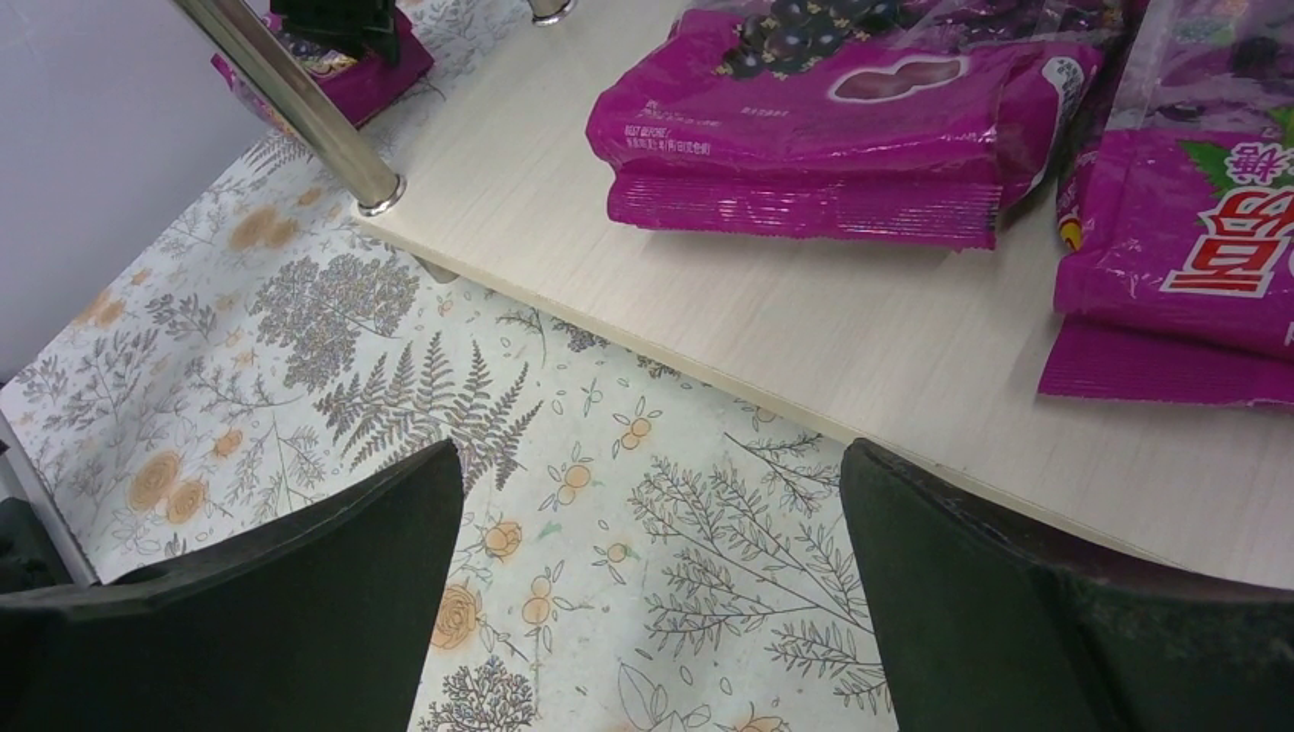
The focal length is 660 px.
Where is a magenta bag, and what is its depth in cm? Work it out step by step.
Pixel: (824, 118)
Edges: (589, 124), (1064, 124)
Size in the image = 1064 − 589 = 475 px
Physical size ≈ 14.0 cm
Depth = focal length × physical size ÷ size in the image = 660 × 14.0 ÷ 475 = 19.5 cm
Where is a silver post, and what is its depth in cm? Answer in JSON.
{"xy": [374, 194], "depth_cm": 35.0}
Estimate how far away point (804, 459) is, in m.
0.27
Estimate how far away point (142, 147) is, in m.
0.59
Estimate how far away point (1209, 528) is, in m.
0.16
